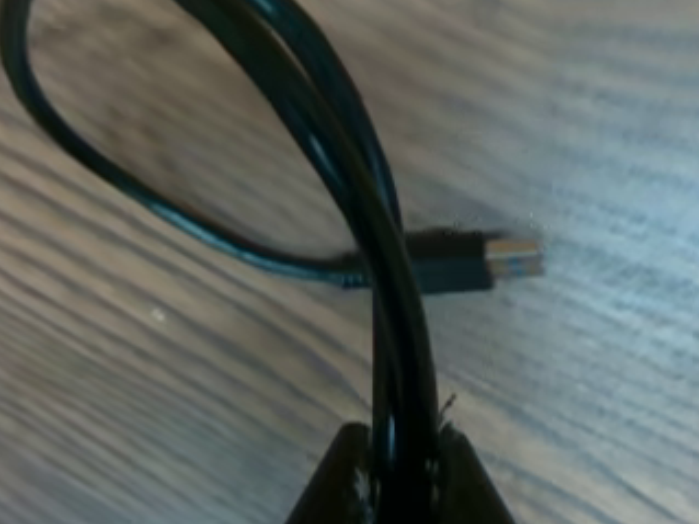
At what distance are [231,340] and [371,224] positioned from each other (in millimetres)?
94

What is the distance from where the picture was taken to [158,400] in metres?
0.18

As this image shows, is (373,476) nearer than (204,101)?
Yes

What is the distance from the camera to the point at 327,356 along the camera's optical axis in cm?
17.9

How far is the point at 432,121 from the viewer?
17.4 centimetres

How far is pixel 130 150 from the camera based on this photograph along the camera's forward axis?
184 mm

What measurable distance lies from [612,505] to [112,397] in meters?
0.13

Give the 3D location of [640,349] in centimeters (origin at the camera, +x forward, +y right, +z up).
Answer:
(16.9, 7.1, -2.1)

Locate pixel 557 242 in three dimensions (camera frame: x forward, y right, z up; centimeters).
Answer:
(17.1, 5.1, 0.5)

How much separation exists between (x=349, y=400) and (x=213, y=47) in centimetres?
9.5

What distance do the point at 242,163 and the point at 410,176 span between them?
0.04 m

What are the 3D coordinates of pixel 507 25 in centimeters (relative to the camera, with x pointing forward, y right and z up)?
(17.0, 3.9, 5.9)

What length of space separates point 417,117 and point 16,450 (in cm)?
13.1

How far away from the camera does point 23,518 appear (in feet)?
0.63

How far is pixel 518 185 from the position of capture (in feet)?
0.56

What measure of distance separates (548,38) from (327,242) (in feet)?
0.24

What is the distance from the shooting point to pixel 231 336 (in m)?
0.18

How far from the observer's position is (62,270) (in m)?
0.19

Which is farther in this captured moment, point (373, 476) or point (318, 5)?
point (318, 5)

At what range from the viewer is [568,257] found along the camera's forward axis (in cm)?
17.0
